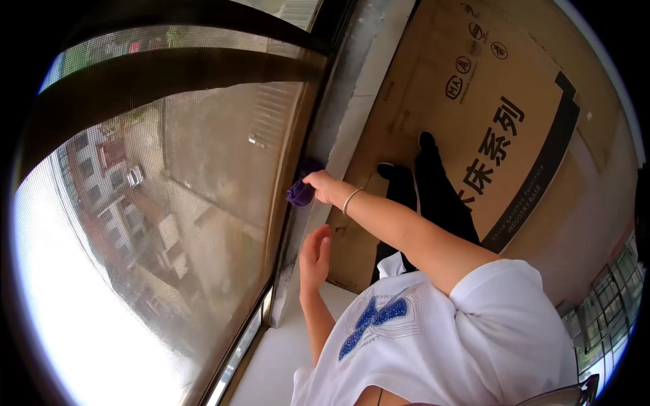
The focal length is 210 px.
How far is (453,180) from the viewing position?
113.1 centimetres

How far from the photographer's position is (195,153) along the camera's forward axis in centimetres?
612.3

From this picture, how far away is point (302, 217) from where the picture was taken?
28.25 inches

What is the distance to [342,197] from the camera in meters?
0.429

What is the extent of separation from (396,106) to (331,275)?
141.6 cm

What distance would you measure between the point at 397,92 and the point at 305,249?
0.991 metres

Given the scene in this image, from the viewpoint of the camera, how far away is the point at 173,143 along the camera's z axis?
20.755 feet

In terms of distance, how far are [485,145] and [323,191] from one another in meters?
1.093

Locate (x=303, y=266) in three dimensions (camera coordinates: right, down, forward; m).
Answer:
(-0.060, 0.101, 0.408)

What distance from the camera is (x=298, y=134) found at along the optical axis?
469mm

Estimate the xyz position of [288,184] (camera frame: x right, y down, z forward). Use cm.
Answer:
(-12.5, -8.6, 56.2)

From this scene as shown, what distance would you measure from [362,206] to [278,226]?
37.4cm

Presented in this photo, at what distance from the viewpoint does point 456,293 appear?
185mm

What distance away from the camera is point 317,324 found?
38.4 centimetres

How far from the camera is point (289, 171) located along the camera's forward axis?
0.534 m

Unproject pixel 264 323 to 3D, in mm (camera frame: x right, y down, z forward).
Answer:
(-518, 805, 1349)
